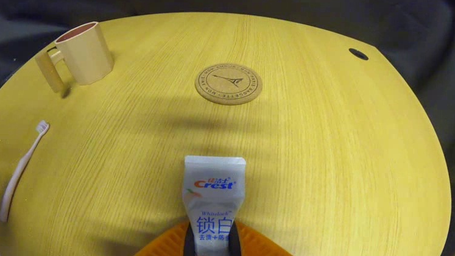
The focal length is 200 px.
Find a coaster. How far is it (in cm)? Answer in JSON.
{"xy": [229, 84], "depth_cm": 25.4}
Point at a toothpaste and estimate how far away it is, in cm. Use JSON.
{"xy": [215, 206], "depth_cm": 12.9}
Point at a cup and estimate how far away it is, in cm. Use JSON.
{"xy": [83, 52], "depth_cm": 22.0}
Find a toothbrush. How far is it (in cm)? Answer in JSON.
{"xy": [42, 127], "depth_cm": 21.0}
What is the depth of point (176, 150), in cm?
19.6
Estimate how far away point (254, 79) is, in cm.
25.9
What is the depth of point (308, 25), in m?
0.411
